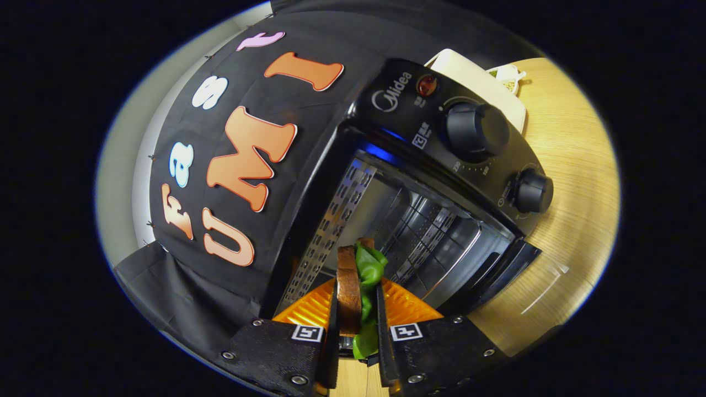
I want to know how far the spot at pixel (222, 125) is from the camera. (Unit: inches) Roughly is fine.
18
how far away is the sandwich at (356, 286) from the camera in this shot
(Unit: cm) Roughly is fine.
11
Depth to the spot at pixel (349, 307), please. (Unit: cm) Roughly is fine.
10
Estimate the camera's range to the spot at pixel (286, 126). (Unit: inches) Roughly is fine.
19
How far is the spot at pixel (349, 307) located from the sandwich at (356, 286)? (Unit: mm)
17
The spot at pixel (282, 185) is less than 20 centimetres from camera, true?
No
